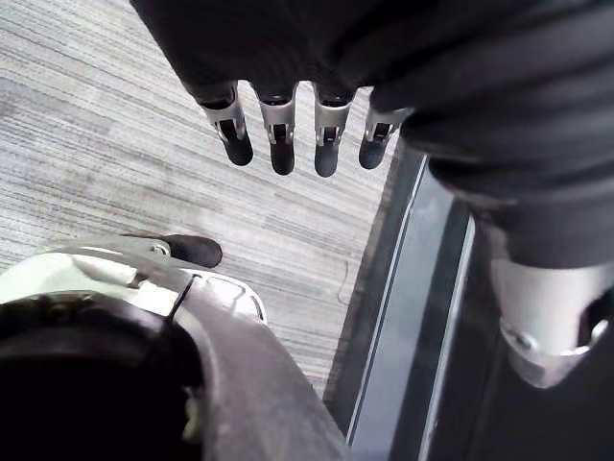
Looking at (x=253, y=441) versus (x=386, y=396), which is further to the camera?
(x=386, y=396)

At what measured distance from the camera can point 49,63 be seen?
0.47 metres

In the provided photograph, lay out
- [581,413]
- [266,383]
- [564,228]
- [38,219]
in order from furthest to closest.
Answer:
1. [581,413]
2. [38,219]
3. [266,383]
4. [564,228]

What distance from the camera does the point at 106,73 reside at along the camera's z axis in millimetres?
502

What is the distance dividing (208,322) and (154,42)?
1.996ft

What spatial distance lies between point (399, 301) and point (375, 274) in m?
0.09

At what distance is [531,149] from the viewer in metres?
0.06

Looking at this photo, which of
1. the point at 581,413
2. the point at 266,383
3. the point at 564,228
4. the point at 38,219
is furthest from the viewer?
the point at 581,413

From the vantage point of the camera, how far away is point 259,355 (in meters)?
0.12

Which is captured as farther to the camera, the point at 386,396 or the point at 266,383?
the point at 386,396

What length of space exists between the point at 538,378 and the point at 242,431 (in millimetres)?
89

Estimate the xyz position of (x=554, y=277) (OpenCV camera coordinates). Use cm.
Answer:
(5.7, 0.9, 7.0)

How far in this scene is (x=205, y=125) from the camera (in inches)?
22.17

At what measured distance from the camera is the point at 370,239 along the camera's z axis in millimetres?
709

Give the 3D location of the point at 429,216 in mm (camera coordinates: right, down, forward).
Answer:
(238, -49, 608)

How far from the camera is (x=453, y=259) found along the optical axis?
0.63 m

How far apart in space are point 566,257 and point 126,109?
2.099 ft

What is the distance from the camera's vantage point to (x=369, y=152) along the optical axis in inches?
6.16

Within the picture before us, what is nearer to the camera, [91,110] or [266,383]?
[266,383]

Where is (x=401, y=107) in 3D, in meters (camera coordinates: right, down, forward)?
(0.021, -0.032, 0.070)

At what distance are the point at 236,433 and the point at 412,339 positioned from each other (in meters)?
0.58

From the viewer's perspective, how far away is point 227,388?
9.5 cm

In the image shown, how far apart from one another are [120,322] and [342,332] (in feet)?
1.98
